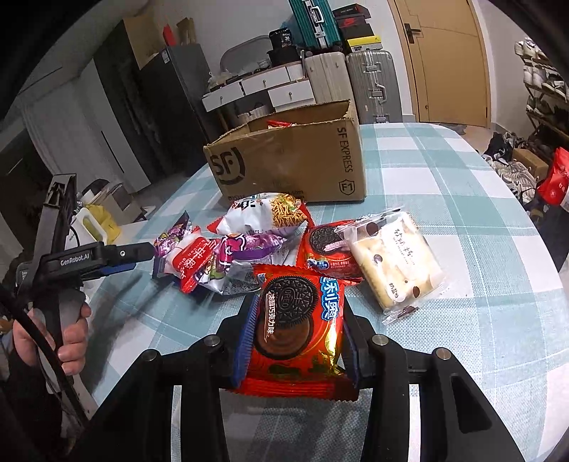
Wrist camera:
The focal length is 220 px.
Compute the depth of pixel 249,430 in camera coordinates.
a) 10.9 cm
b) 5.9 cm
a) 10.9 cm
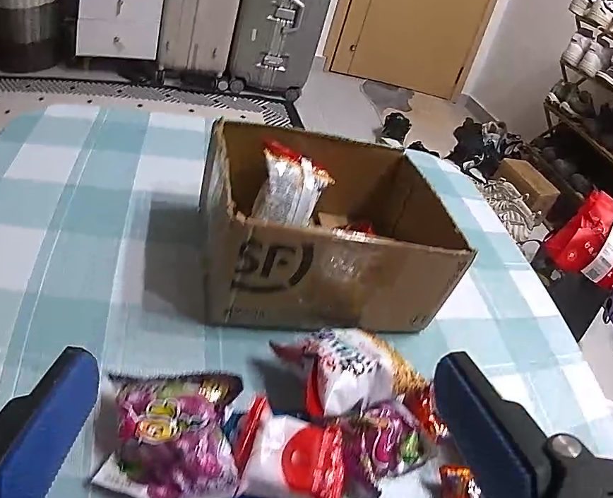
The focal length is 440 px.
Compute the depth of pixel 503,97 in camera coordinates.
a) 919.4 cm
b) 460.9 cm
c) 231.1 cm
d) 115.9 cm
c) 231.1 cm
